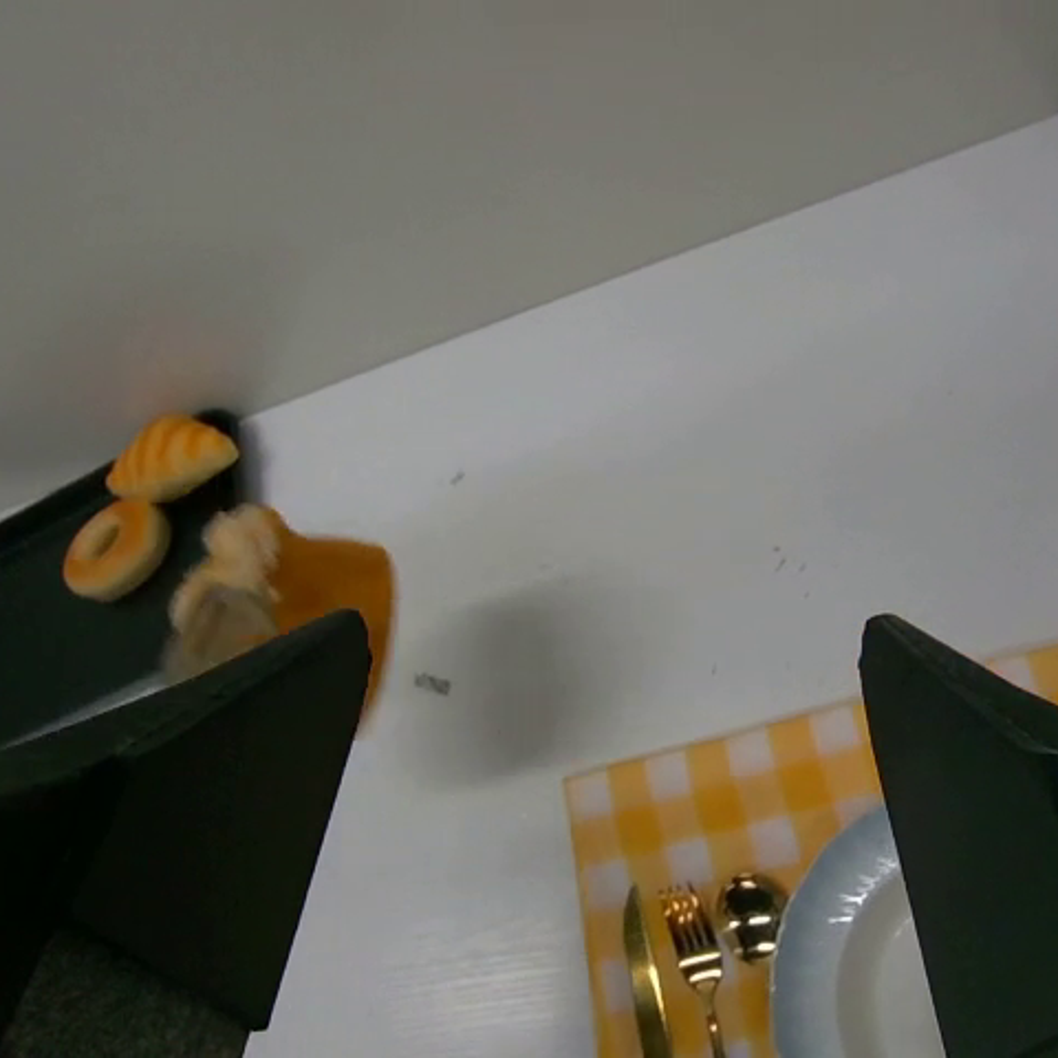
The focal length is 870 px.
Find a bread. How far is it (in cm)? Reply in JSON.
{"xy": [175, 452], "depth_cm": 72.8}
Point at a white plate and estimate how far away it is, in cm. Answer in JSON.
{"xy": [851, 997], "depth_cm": 42.6}
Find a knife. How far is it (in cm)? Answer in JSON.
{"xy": [651, 1015], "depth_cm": 46.7}
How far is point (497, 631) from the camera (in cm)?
61.4
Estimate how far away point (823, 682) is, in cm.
52.2
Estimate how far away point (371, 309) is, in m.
0.708
